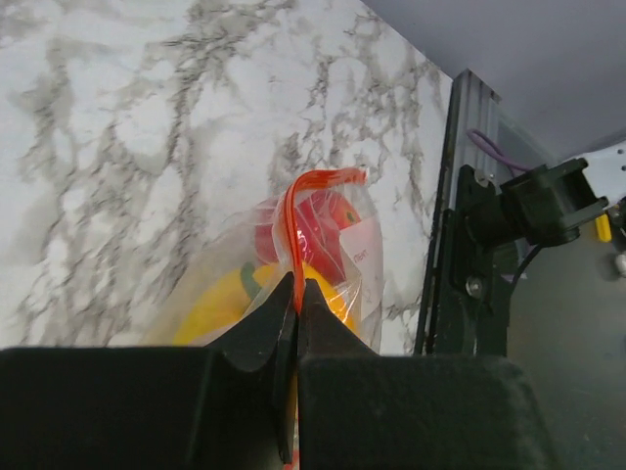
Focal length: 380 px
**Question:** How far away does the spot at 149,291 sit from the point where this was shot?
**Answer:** Around 11.4 inches.

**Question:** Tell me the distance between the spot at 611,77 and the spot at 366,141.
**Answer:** Estimated: 17.5 inches.

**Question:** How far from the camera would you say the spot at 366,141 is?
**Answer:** It's about 18.6 inches away.

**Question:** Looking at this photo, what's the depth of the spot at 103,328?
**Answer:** Its depth is about 10.5 inches.

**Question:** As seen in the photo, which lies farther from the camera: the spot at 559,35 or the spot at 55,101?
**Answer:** The spot at 559,35 is further.

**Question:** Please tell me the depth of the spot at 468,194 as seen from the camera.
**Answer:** Maybe 21.2 inches.

